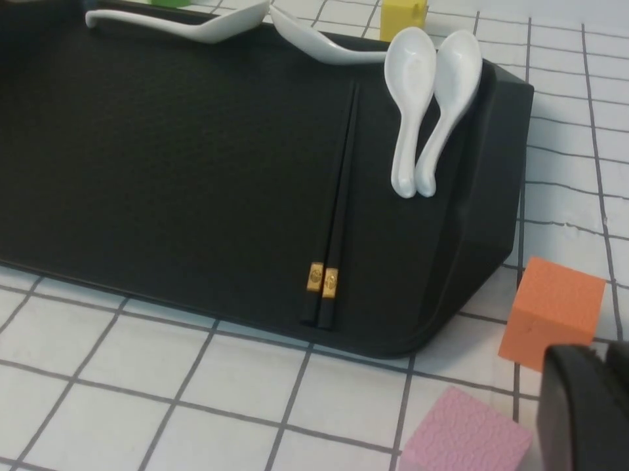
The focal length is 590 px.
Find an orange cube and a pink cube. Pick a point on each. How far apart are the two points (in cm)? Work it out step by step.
Orange cube: pixel (551, 306), depth ≈ 24.8 cm
Pink cube: pixel (466, 435), depth ≈ 21.1 cm
Offset in the image plane ≈ 6.0 cm
Depth offset = 24.8 - 21.1 = 3.7 cm
Straight-line distance = √(offset in the image plane² + depth offset²) = √(6.0² + 3.7²) = 7.0 cm
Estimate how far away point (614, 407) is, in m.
0.091
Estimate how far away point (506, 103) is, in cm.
38.4
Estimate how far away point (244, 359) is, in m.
0.273
